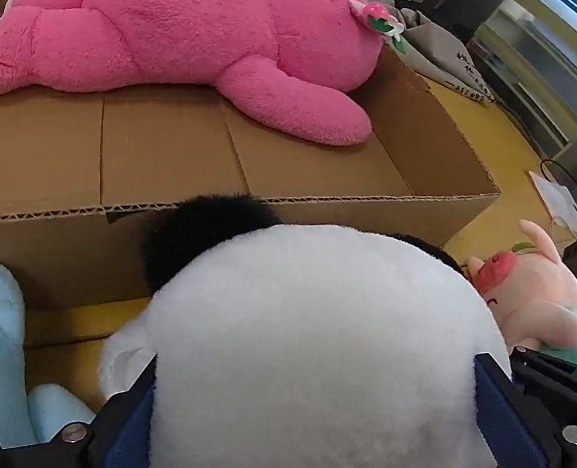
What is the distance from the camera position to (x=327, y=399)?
0.09m

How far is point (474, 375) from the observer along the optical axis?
0.10 metres

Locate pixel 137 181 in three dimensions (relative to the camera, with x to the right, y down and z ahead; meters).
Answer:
(-0.098, -0.034, 0.223)

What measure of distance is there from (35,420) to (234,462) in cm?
7.7

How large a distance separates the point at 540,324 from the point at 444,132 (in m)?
0.19

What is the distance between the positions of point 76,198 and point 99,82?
9.7 cm

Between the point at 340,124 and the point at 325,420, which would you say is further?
the point at 340,124

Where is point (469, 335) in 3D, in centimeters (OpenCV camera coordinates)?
(5.7, 3.2, 10.3)

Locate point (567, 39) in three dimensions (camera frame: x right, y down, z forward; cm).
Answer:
(62.7, -47.0, 58.3)

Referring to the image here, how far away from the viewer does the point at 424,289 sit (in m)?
0.11

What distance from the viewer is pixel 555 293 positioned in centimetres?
21.1

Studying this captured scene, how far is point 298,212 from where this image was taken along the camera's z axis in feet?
0.53

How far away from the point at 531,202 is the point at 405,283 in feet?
1.75

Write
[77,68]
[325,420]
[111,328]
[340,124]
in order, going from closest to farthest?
1. [325,420]
2. [111,328]
3. [77,68]
4. [340,124]

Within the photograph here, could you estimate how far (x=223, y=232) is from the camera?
13.3 cm

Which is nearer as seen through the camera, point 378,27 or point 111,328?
point 111,328

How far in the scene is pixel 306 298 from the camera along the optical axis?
10.3 cm

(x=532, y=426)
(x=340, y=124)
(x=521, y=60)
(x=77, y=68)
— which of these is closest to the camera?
(x=532, y=426)

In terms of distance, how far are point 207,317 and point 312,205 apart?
77 millimetres

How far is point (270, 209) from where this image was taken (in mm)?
146

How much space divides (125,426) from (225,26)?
263 mm

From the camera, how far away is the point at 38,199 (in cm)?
18.5

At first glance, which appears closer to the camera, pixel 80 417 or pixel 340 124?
pixel 80 417
